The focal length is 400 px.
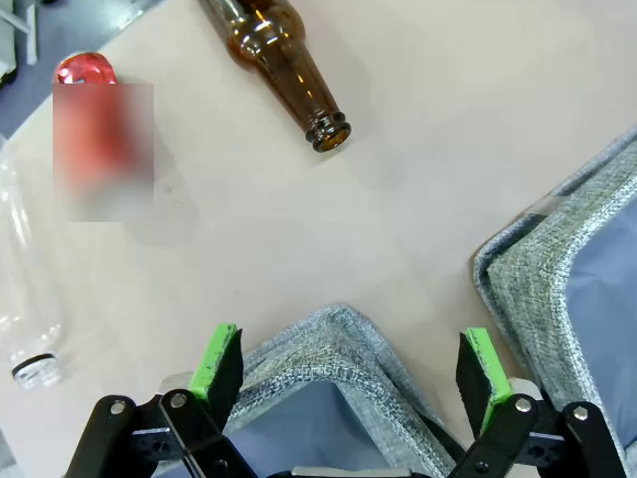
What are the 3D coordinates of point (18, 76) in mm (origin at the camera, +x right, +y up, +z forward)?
(-1110, 597, 1080)

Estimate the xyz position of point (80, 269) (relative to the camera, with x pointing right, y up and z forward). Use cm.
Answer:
(-19.3, -2.5, 28.3)

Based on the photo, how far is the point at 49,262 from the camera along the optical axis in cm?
29.0

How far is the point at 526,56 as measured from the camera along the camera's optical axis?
24.0 cm

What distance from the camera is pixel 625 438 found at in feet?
0.638

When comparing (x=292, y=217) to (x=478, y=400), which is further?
(x=292, y=217)

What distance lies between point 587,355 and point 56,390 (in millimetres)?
413

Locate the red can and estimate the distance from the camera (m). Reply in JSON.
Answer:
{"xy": [87, 73], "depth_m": 0.256}

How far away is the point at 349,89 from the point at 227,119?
8.9cm

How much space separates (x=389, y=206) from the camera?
0.814 ft

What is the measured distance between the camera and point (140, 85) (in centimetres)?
29.0

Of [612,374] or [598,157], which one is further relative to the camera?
[598,157]

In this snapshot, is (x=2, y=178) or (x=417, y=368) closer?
(x=417, y=368)

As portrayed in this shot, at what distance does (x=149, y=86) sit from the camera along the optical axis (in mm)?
287

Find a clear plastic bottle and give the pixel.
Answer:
(10, 265)

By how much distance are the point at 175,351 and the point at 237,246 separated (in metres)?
0.089

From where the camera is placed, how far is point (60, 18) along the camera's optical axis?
1.063 m

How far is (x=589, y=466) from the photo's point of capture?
0.208ft

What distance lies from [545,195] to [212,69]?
0.837 feet
